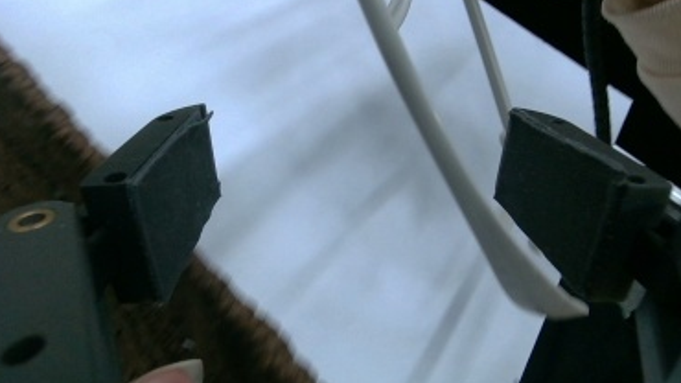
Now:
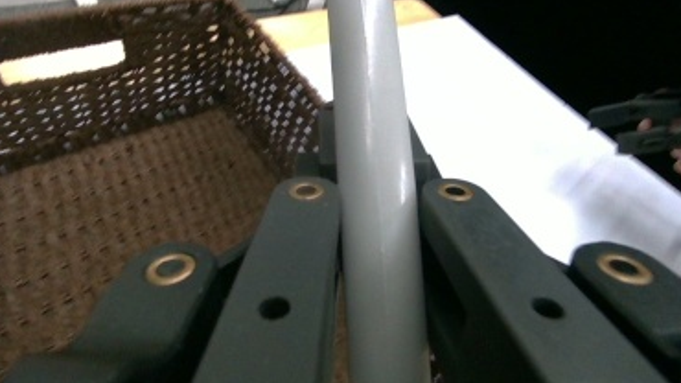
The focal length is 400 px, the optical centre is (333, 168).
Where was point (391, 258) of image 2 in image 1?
moved
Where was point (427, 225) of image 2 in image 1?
on the gripper
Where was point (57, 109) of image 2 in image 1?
out of view
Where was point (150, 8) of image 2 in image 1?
out of view
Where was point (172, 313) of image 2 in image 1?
on the gripper
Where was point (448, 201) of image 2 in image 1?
on the gripper
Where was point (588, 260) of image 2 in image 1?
on the gripper
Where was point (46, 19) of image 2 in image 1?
out of view
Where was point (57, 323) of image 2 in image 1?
out of view
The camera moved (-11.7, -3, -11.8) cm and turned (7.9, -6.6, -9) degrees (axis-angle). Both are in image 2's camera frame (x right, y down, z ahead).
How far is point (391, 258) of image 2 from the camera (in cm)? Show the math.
Same point in image 1: it moved, so can't triangulate
Depth by eye ≈ 7.9 cm
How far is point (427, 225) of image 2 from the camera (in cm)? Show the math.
Same point in image 1: it moves with the camera, so can't triangulate
Depth by eye ≈ 8.1 cm
